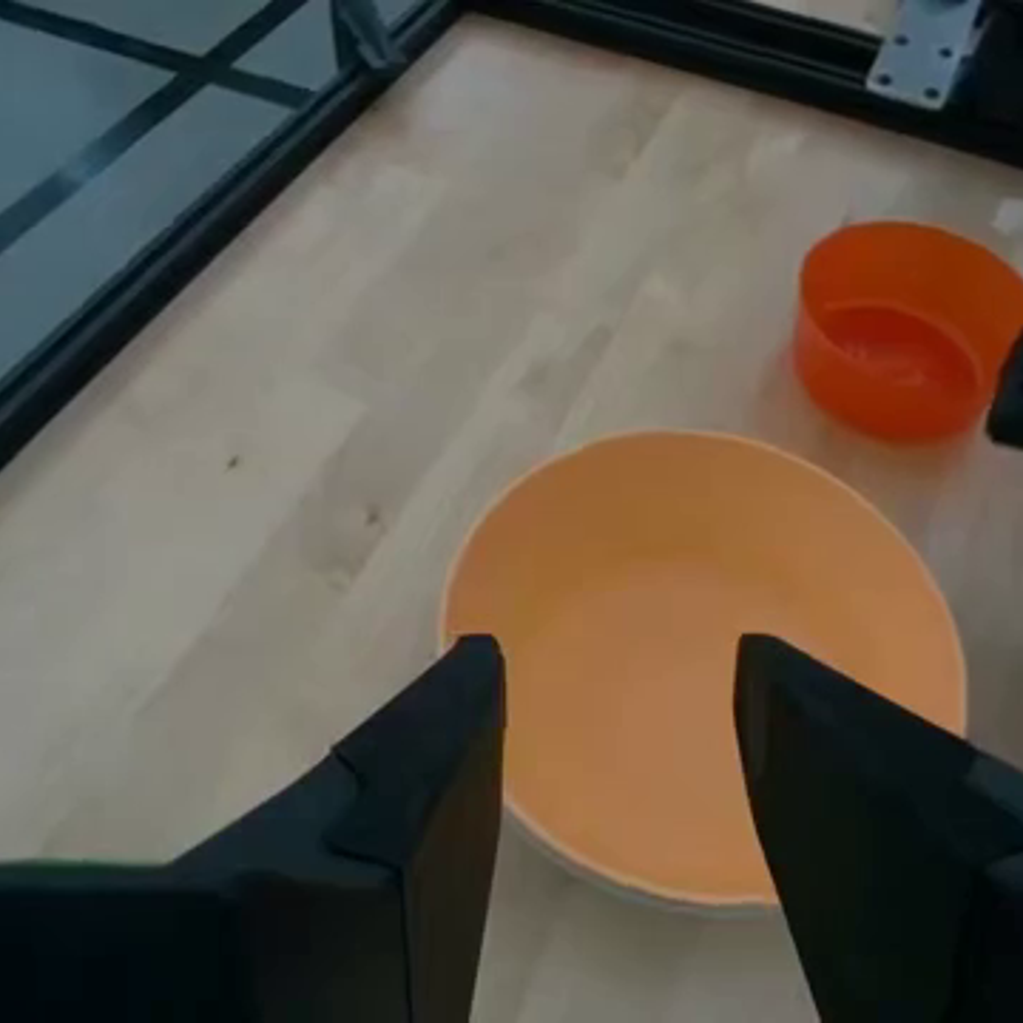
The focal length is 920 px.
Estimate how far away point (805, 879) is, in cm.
8.6
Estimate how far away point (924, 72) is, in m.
0.59
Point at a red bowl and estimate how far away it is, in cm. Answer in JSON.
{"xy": [913, 328], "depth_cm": 48.6}
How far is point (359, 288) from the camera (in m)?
0.49
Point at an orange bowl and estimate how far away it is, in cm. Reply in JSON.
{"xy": [691, 666], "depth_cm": 35.5}
